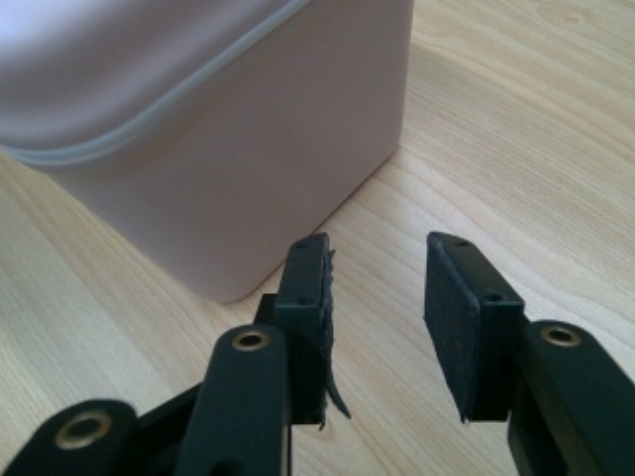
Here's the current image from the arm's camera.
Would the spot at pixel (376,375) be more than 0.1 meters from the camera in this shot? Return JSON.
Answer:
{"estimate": true}
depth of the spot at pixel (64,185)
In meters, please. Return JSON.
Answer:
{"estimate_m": 0.128}
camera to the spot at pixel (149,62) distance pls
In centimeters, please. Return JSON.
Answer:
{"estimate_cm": 10.8}
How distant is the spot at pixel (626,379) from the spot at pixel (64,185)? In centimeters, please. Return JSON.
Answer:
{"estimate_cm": 14.0}
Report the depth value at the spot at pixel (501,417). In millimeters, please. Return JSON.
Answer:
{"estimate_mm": 76}
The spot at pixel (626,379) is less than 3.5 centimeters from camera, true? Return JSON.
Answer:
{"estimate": false}
